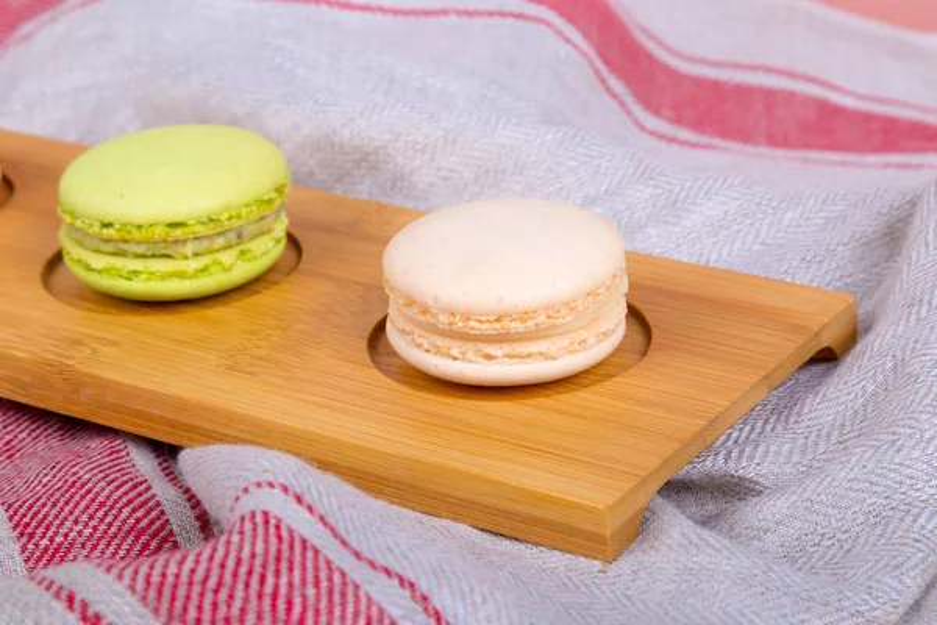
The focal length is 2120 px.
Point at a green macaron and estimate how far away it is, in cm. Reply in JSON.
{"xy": [174, 211], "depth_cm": 42.8}
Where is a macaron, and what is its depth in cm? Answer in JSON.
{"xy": [505, 292], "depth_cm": 39.1}
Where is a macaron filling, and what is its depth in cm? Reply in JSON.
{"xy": [516, 339], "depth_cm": 39.8}
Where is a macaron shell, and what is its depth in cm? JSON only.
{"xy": [505, 371], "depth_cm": 39.8}
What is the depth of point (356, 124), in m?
0.529
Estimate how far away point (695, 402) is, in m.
0.397
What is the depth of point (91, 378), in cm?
41.7
